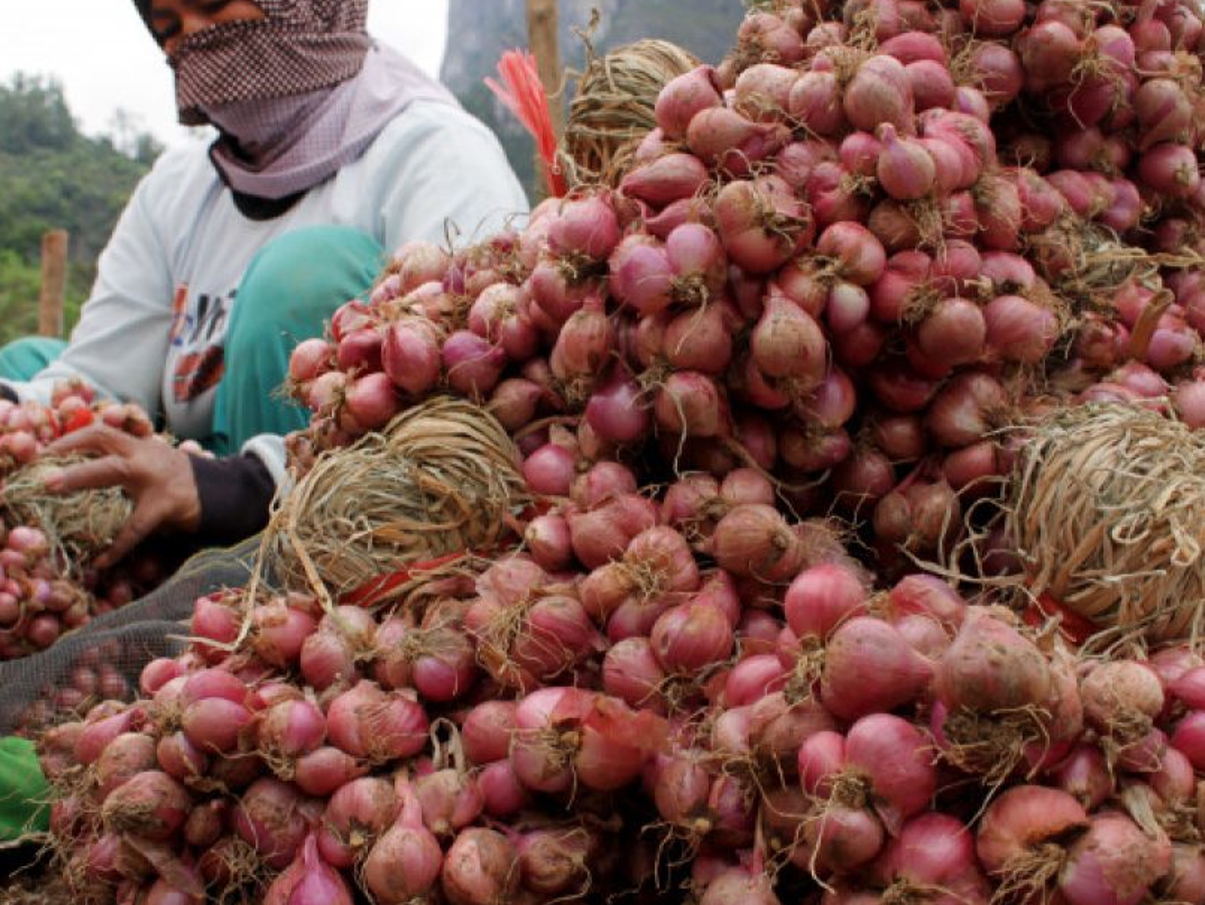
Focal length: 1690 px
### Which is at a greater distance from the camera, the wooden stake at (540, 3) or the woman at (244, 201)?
the wooden stake

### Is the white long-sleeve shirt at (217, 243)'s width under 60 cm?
yes

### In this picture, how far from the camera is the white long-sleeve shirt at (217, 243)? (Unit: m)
2.066 m

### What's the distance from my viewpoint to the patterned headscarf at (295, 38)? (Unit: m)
1.957 m

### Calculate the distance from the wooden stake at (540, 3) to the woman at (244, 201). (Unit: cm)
91.8 cm

